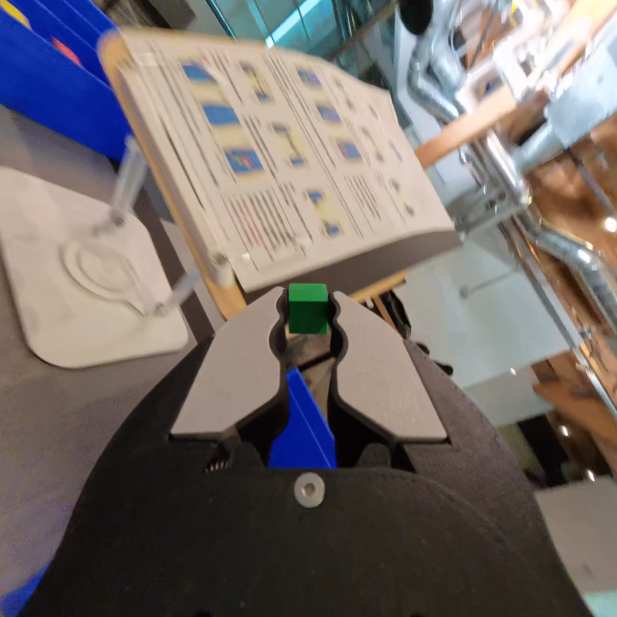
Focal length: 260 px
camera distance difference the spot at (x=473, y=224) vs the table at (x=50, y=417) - 332 cm
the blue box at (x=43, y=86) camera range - 30 cm
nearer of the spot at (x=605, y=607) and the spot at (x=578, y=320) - the spot at (x=578, y=320)
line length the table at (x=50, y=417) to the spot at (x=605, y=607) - 743 cm
